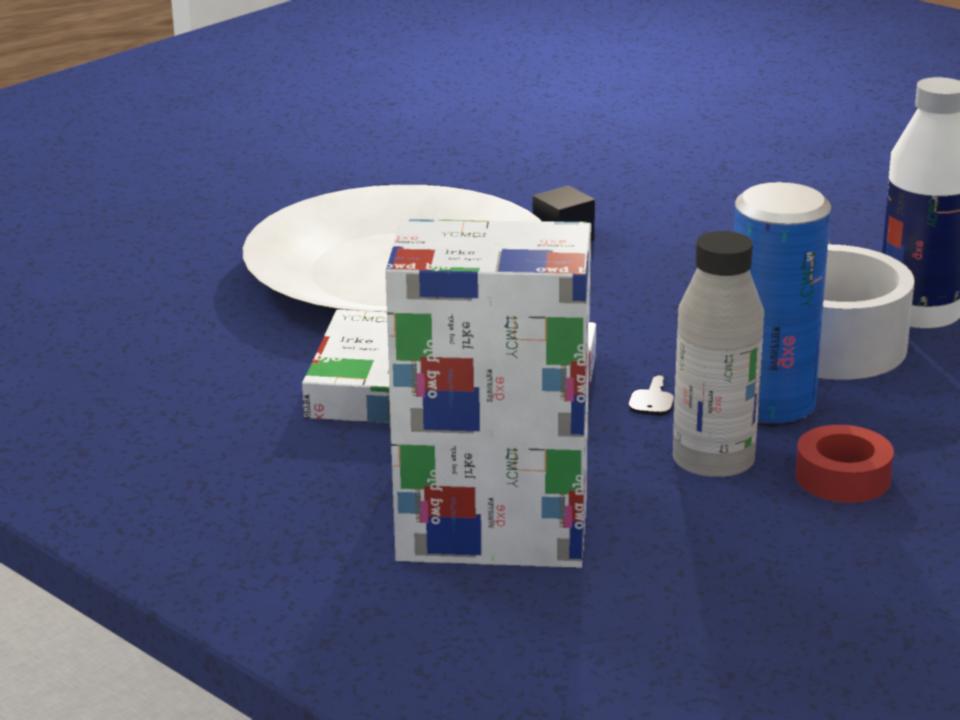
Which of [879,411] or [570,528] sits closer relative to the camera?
[570,528]

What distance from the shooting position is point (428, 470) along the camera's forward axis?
38.25 inches

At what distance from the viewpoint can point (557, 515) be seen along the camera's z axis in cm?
97.7

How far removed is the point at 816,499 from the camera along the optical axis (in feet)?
3.44

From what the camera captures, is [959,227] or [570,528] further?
[959,227]

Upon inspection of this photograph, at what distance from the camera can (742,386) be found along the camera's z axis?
41.25 inches

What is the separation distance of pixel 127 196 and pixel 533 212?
0.31 m

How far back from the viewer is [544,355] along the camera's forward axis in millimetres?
936

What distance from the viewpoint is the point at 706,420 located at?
3.464 feet

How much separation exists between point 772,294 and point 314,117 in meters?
0.61

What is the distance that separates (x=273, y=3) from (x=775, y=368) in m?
1.79

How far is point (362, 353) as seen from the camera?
115.5 cm

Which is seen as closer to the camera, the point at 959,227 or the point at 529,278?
the point at 529,278

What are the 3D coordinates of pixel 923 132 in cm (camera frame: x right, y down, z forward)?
(27.3, -14.0, 118.5)

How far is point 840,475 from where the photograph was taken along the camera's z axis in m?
1.04

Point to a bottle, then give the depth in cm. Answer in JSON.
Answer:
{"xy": [928, 203], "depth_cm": 119.3}

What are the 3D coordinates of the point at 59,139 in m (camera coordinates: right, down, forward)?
(-0.337, -0.177, 1.548)

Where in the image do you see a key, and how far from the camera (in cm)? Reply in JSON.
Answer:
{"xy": [652, 400], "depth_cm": 114.3}

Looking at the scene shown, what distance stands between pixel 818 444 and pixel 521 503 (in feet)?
0.63
